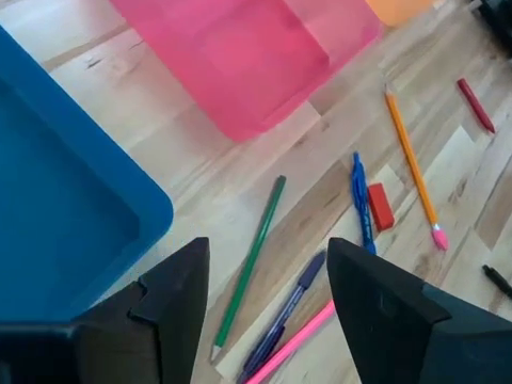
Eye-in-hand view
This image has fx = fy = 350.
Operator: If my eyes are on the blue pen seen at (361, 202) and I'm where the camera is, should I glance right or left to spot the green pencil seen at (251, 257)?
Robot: Left.
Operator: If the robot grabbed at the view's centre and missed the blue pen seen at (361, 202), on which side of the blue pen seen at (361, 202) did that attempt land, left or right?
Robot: Left.
